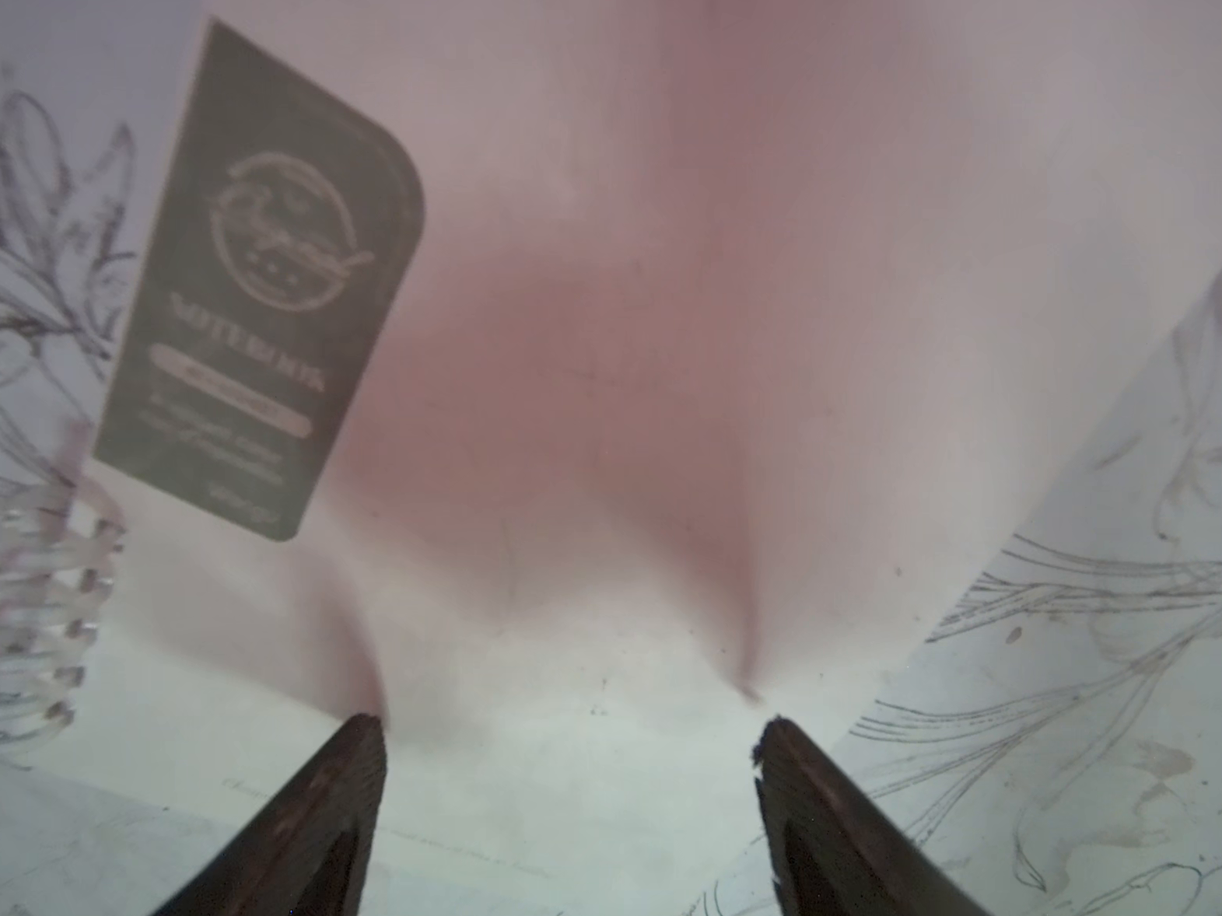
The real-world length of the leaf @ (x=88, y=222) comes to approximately 2.5 cm.
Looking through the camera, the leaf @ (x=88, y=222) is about 7.5 cm away.
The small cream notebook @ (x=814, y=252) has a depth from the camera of 8.0 cm.
